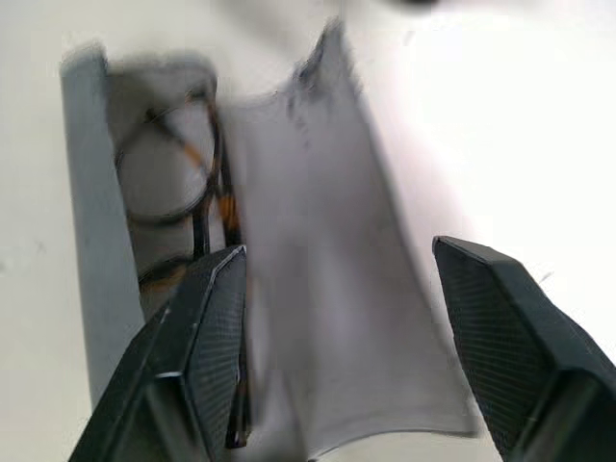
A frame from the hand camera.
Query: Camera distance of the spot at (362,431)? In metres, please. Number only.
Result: 0.140
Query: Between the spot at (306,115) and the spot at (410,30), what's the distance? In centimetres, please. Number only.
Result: 11.6
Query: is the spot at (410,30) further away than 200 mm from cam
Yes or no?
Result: yes
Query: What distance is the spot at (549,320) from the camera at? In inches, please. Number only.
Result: 2.5
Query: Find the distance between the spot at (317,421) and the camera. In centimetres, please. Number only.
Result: 13.7
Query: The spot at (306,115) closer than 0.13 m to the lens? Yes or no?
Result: no
